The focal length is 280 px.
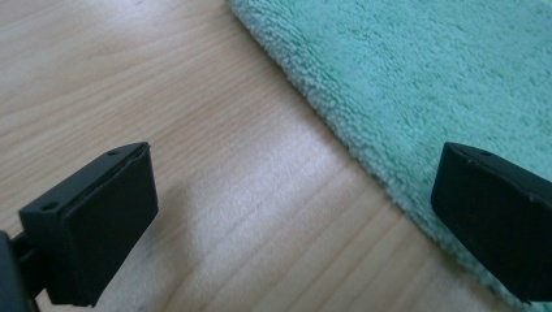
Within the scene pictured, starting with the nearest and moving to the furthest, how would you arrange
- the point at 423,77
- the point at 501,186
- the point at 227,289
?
1. the point at 501,186
2. the point at 227,289
3. the point at 423,77

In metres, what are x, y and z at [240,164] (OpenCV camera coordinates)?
(-0.014, 0.003, 0.110)

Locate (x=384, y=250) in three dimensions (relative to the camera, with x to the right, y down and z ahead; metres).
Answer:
(0.037, 0.032, 0.097)

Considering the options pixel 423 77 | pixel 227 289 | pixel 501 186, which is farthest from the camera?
pixel 423 77

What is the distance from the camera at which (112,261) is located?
0.216 feet

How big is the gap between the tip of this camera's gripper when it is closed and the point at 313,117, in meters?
0.02

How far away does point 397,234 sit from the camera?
0.10 metres

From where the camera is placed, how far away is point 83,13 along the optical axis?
5.68 inches

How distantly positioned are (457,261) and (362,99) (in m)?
0.06

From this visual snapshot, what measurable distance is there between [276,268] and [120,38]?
0.425 feet

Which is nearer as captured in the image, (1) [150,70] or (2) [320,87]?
(2) [320,87]

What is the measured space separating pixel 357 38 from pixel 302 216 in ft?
0.27

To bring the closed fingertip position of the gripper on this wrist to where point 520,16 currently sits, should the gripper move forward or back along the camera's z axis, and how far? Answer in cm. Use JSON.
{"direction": "forward", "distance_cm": 2.1}

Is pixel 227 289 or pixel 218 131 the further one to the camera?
pixel 218 131

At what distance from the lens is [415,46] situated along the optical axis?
121 millimetres

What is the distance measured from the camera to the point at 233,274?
0.308ft

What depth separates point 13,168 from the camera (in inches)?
4.31

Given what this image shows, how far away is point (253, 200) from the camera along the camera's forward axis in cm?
10.4

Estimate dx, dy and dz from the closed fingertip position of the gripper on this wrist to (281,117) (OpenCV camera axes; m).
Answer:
(-0.007, -0.018, 0.007)

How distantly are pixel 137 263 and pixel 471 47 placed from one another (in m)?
0.16

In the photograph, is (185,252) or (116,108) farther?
(116,108)

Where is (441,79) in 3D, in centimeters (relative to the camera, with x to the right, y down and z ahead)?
(6.6, -3.0, 11.2)

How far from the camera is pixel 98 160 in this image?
0.07 metres

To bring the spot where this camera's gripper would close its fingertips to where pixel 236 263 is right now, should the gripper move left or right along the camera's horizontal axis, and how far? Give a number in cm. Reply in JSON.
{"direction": "left", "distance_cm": 2.3}

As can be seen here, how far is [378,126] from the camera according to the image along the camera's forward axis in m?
0.10

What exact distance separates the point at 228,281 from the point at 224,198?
29 millimetres

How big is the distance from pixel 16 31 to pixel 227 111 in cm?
11.7
